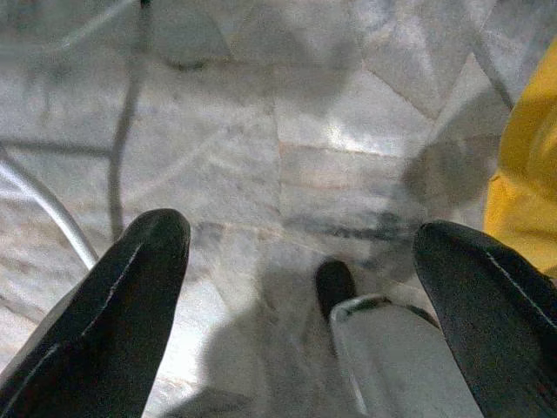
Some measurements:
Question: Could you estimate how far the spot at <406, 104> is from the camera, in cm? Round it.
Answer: 67

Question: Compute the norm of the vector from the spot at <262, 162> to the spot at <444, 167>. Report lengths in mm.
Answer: 343

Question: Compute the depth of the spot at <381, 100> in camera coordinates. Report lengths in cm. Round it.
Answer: 67

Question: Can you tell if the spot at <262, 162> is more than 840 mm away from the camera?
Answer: no

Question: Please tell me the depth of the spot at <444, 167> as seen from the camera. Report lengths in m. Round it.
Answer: 0.66

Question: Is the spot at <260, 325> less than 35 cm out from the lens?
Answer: no

